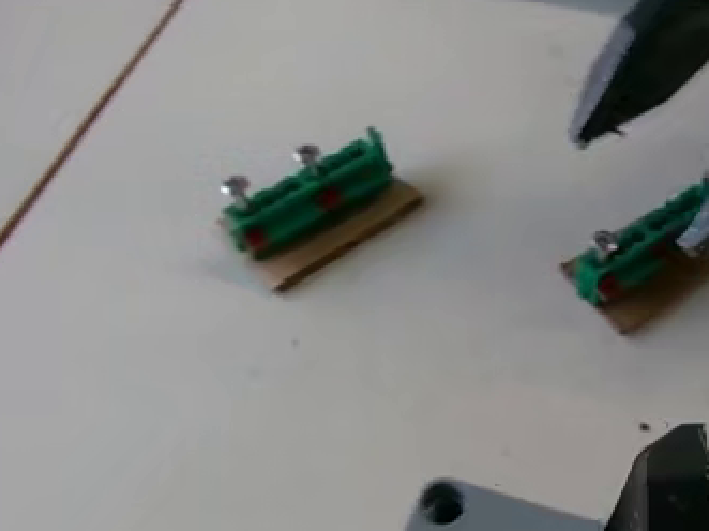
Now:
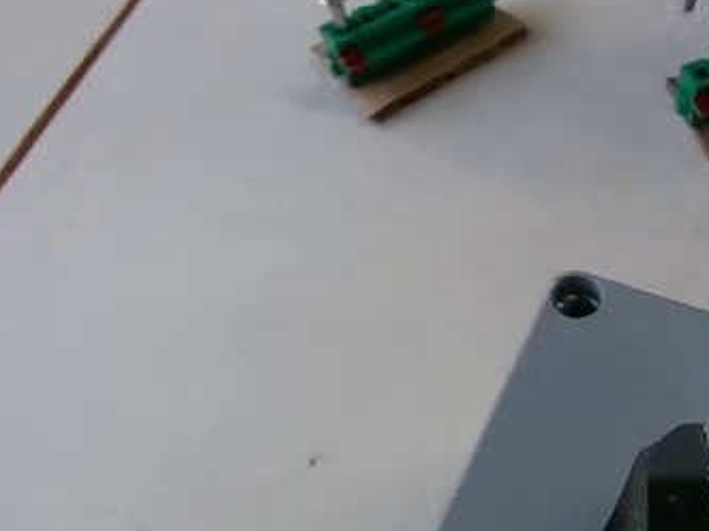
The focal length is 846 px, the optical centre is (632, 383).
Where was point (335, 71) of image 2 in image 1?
[239, 247]
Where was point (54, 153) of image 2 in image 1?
out of view
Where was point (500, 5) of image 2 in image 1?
[397, 174]
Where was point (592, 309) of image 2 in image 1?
[458, 512]
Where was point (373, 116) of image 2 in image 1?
[277, 288]
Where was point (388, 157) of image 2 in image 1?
[291, 328]
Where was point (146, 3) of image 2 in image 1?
[58, 182]
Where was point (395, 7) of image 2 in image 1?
[295, 188]
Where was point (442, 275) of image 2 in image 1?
[341, 444]
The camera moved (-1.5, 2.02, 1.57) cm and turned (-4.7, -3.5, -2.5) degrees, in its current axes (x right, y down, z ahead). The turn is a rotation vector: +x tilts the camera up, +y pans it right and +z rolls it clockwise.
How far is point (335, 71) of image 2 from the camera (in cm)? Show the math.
Same point in image 1: (239, 247)
Lens distortion: small
Corrected for the turn = (239, 247) rotated by (4.7, 3.5, 2.5) degrees = (302, 163)
Shift in y = 163 − 71 = 92 px
Pixels from centre = 163 − 383 = -220 px
Depth = (focal length × move down − pixels from centre × move ahead) / shift = (846 × 2.02 − (-220) × 1.57) / 92 = (1708.92 − (-345.4)) / 92 = 2054.32 / 92 = 22.3 cm
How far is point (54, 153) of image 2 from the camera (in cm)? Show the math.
Same point in image 1: out of view, so can't triangulate
Estimated depth ≈ 20.7 cm
